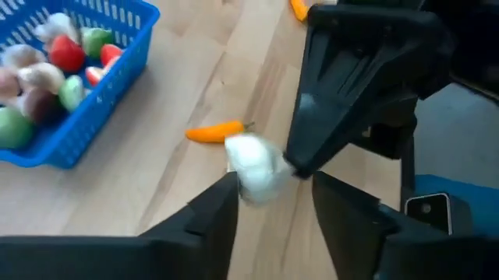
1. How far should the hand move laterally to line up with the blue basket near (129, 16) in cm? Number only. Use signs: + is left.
11.7
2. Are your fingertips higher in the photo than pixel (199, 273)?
yes
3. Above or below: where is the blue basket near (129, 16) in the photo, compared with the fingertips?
above
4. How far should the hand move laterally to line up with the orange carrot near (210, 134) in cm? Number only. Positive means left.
4.7
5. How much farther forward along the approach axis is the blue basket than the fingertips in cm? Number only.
14.5
